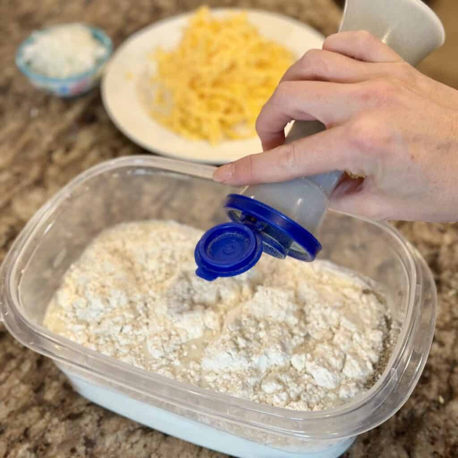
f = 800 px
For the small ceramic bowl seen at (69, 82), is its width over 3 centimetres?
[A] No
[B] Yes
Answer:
[B]
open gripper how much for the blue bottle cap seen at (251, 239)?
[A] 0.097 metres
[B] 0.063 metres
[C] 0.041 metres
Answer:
[C]
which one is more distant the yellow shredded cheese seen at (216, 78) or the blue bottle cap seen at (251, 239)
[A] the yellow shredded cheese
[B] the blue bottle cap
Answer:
[A]
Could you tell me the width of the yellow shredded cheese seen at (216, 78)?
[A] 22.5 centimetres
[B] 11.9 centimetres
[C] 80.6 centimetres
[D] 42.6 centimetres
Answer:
[B]
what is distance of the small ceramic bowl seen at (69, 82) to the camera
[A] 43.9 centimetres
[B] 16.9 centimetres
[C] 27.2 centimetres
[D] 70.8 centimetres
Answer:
[D]
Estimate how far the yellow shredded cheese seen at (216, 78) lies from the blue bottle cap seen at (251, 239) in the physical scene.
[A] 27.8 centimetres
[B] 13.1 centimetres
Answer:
[A]
